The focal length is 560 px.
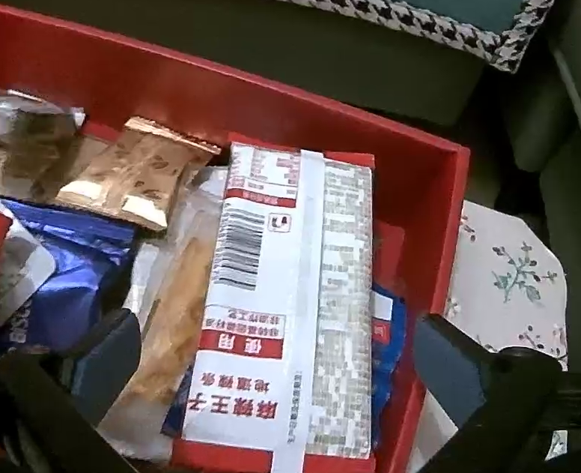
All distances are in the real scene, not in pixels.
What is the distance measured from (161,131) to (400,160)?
0.387 feet

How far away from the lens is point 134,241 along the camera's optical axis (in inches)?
8.81

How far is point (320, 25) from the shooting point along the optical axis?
41.6cm

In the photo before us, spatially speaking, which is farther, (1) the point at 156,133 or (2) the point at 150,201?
(1) the point at 156,133

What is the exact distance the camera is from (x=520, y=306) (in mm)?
275

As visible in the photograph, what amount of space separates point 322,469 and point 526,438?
0.340 ft

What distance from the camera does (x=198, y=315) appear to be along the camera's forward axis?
7.48 inches

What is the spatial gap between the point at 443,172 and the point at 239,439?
14.2 cm

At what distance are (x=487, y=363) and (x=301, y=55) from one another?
1.280 feet

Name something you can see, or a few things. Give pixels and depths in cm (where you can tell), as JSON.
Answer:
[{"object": "gold packet", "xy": [140, 175], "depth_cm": 23.5}, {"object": "floral cloth", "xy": [507, 273], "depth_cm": 28.5}, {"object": "long white-and-red packet", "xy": [290, 288], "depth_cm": 18.9}, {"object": "blue packet", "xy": [72, 265], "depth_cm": 21.1}, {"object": "red box", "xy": [207, 70], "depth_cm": 23.8}, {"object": "clear bread packet", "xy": [177, 310]}]

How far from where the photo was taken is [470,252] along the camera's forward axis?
0.288m

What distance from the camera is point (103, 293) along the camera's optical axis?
0.215 metres

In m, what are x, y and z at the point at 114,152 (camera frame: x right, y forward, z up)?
(-0.080, 0.244, 0.038)

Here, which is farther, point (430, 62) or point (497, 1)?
point (430, 62)

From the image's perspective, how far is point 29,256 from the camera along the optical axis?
0.202 metres

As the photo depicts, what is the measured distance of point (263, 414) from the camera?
0.541ft

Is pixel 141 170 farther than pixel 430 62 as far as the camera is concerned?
No

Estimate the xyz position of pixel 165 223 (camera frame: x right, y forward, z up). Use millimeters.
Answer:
(-50, 220, 5)
